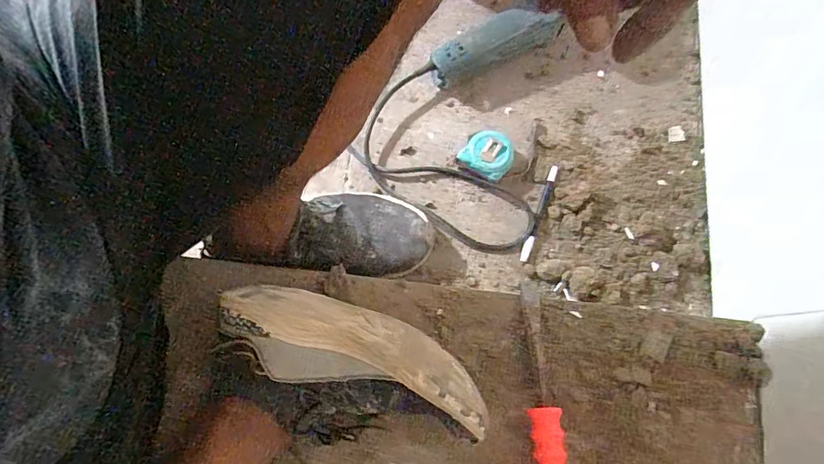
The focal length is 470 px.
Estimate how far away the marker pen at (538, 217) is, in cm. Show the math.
Opposite edges: (555, 165), (522, 263)
Real span across the view ≈ 14.2 cm
Span in the image = √((555 - 522)² + (263 - 165)²) = 103 px
Depth = focal length · real span / span in the image = 470 · 14.2 / 103 = 64.8 cm
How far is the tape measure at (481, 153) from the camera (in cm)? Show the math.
Opposite edges: (466, 143), (511, 165)
Real span across the view ≈ 7.0 cm
Span in the image = √((511 - 466)² + (165 - 143)²) = 50 px
Depth = focal length · real span / span in the image = 470 · 7.0 / 50 = 65.8 cm
